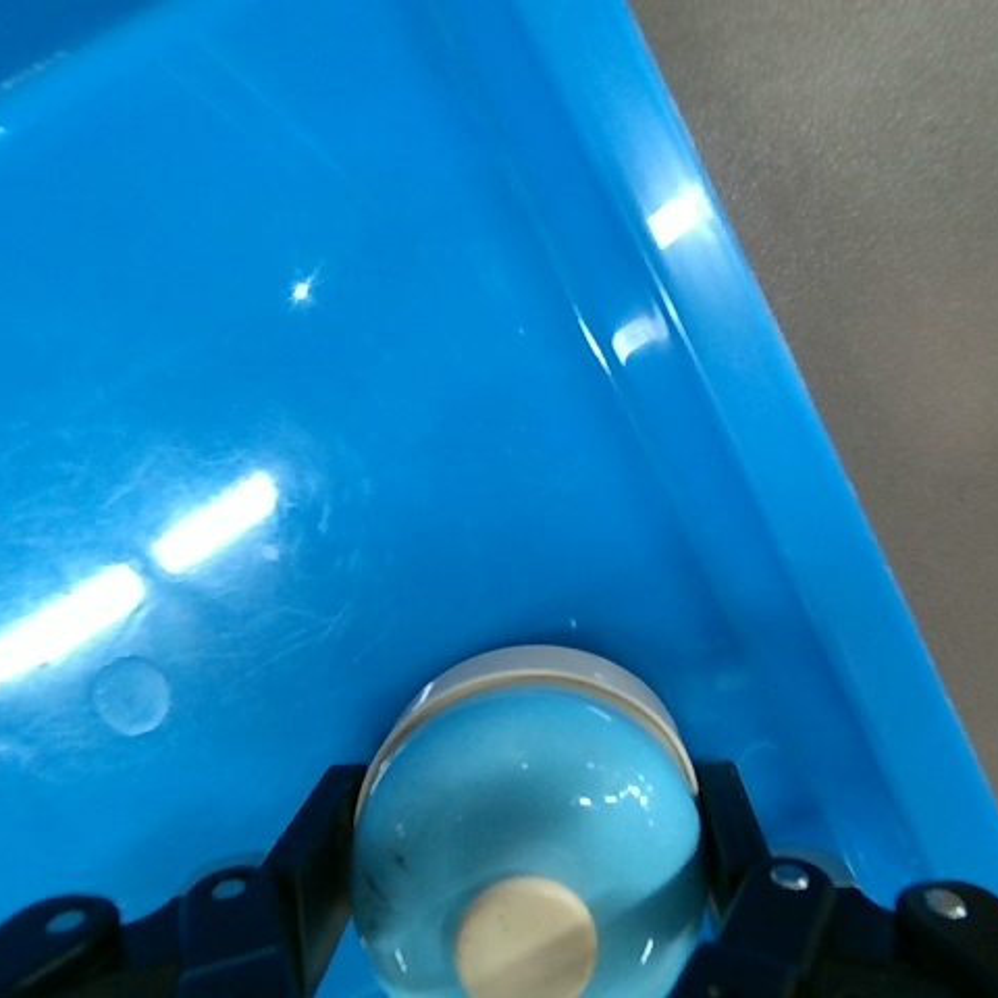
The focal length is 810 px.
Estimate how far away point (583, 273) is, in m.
0.143
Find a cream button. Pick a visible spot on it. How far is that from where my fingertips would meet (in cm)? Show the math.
Where the fingertips would meet: pixel (529, 795), depth: about 16.4 cm
Cream button: pixel (527, 942), depth: about 11.6 cm
Ahead = object depth - fingertip depth = 11.6 - 16.4 = -4.8 cm
Right of the fingertips: about 0.3 cm
Down from the fingertips: about 0.4 cm
Straight-line distance = sqrt(ahead^2 + right^2 + down^2) = sqrt((-4.8)^2 + 0.3^2 + 0.4^2) = 4.8 cm
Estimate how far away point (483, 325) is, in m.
0.149
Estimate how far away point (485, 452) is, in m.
0.152
